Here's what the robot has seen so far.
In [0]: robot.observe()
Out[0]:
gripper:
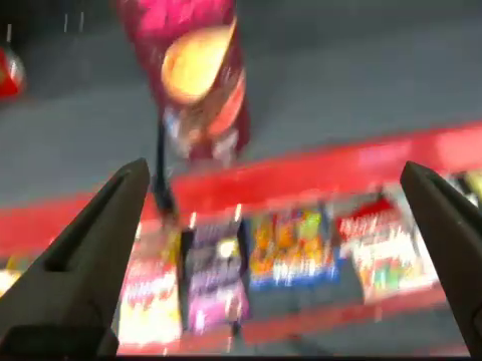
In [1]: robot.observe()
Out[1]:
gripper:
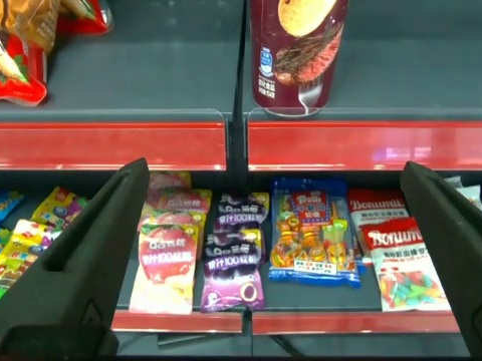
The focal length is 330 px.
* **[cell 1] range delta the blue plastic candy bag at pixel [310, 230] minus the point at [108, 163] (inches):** 13.5
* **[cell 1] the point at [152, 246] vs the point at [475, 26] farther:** point at [152, 246]
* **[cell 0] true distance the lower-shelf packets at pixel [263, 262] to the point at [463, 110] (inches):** 16.3
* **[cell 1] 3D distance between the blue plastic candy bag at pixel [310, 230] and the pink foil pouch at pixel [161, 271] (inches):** 11.0
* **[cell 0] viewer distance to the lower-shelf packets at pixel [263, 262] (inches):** 23.0
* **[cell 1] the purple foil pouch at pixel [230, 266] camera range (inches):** 23.0
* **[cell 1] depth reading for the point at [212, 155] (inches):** 10.1
